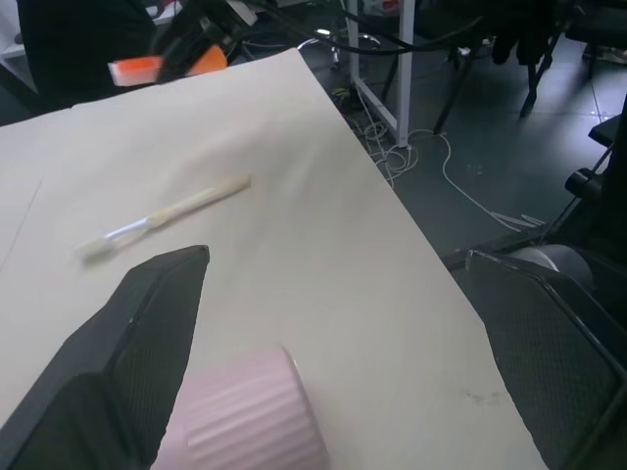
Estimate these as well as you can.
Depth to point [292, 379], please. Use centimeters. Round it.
20 cm.
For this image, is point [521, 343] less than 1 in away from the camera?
Nope.
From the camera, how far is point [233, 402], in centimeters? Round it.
19 cm.
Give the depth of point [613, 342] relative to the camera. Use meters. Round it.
0.06 m.
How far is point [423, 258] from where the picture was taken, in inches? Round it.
12 in.
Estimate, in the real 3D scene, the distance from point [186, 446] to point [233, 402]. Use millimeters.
27 mm.
